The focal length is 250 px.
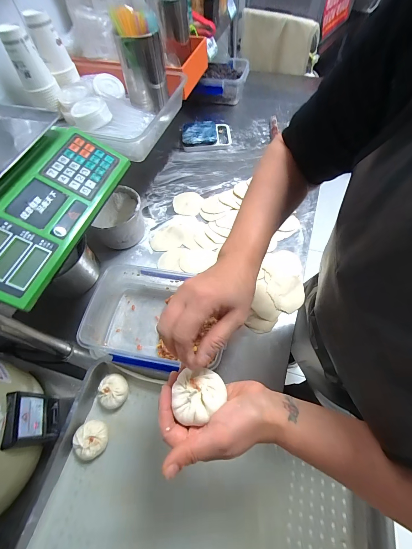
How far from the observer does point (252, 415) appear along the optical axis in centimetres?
25.2

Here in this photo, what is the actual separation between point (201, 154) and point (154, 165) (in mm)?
178

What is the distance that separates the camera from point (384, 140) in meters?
0.21

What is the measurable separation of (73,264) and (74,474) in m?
0.43

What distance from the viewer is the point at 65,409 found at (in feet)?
1.84

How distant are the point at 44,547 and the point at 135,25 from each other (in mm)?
971

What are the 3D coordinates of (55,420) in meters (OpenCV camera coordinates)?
(-0.292, 0.283, 0.485)

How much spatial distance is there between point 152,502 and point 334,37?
2116 millimetres

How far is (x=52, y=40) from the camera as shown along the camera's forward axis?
58.8 cm

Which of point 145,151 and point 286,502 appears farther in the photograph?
point 145,151

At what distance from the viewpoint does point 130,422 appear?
522mm

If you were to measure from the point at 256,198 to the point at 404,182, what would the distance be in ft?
0.57

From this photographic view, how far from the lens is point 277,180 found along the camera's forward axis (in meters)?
0.34

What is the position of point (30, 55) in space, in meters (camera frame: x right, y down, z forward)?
(-0.388, -0.485, 0.553)

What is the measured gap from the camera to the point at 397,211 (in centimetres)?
19.7

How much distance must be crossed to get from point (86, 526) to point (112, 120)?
2.669 ft

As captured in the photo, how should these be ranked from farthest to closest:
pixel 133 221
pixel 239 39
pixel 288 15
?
pixel 239 39 → pixel 288 15 → pixel 133 221

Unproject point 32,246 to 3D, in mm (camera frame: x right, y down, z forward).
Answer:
(-272, -44, 393)

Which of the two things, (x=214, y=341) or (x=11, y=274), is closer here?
(x=214, y=341)

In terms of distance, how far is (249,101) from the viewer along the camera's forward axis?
1065 mm

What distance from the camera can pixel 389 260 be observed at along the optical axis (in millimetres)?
207

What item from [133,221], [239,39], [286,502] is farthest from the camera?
[239,39]

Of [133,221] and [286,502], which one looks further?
[133,221]
